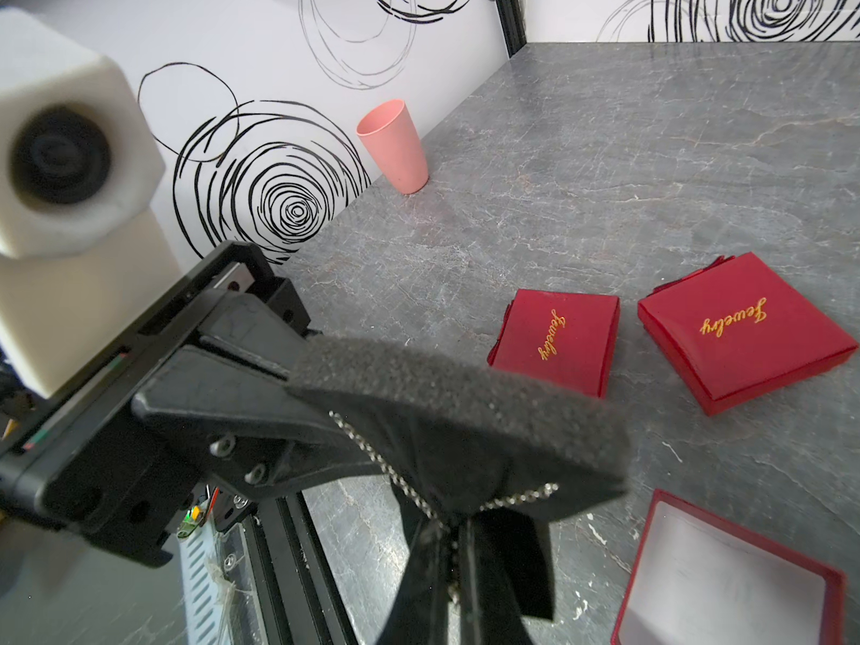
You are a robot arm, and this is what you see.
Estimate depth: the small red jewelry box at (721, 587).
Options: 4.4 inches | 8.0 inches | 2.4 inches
8.0 inches
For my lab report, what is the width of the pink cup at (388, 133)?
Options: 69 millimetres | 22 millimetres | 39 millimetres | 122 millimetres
69 millimetres
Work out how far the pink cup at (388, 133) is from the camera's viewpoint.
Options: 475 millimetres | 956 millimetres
475 millimetres
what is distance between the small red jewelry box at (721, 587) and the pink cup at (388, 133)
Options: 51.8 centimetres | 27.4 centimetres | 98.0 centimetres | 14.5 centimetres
51.8 centimetres
